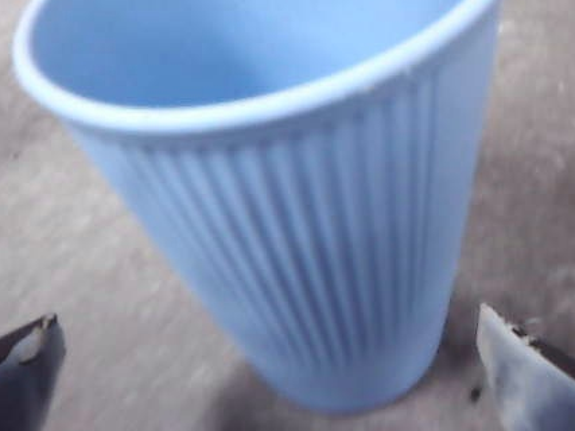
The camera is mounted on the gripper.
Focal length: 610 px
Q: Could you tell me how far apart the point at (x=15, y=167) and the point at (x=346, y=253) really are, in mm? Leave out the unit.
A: 212
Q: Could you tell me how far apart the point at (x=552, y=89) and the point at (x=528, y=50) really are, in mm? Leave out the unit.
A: 27
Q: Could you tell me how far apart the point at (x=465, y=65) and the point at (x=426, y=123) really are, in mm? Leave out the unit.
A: 9
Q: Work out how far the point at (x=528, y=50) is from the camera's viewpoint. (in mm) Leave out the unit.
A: 249
